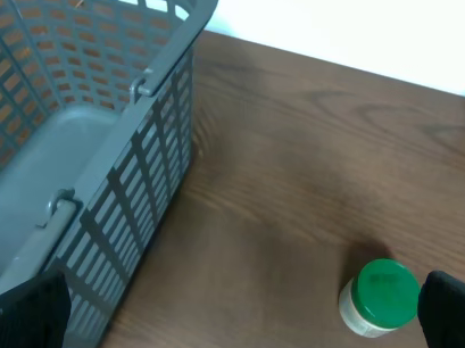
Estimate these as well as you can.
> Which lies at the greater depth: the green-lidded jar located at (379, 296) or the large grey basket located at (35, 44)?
large grey basket
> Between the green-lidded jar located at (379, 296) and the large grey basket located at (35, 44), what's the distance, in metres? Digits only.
0.498
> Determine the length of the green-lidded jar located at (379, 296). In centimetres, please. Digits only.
9.5
